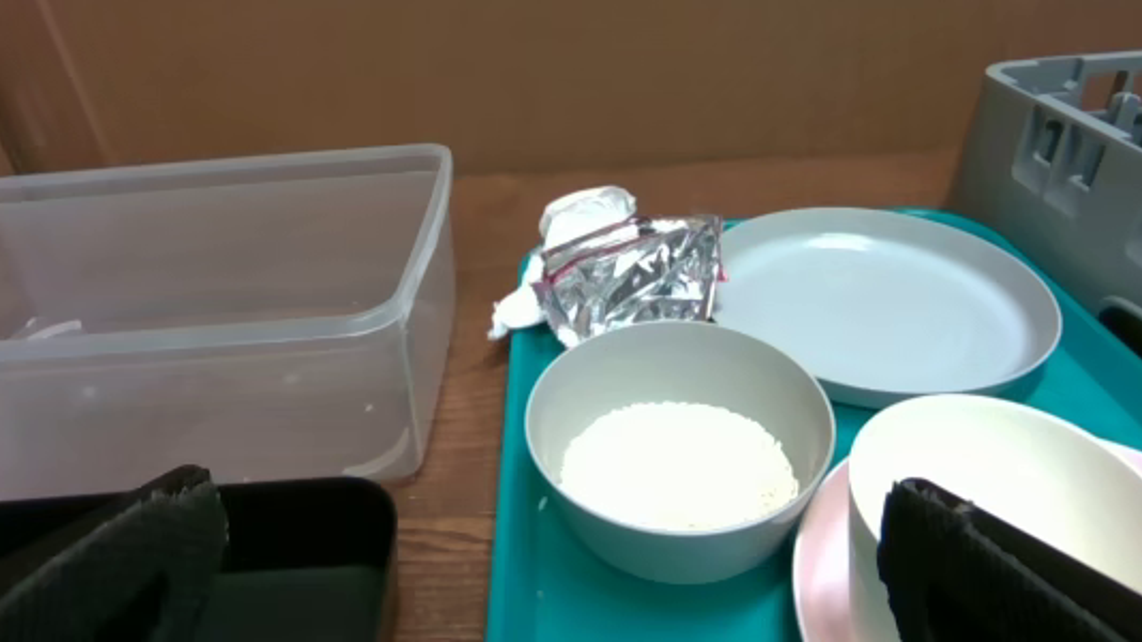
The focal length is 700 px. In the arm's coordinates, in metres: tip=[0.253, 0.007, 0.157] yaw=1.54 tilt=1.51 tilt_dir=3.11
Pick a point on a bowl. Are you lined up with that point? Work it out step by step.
Bowl: pixel (681, 448)
Spot straight below the gripper: below the image
Gap right in the image ≈ 0.048 m
Gap up in the image ≈ 0.158 m
Image right, in the arm's axes = (cos(yaw), sin(yaw)) = (cos(1.54), sin(1.54)) = (0.031, 1.000)
Image up, in the arm's axes = (-sin(yaw), cos(yaw)) = (-1.000, 0.031)
Move = gap right × image right + gap up × image up = 0.048 × (0.031, 1.000) + 0.158 × (-1.000, 0.031) = (-0.157, 0.053) m
Goal = tip + move = (0.253, 0.007) + (-0.157, 0.053) = (0.096, 0.060) m
Distance to move = √((-0.157)² + 0.053²) = 0.166 m
Lined up (within 0.02 m)? 0.166 ≥ 0.02, so no
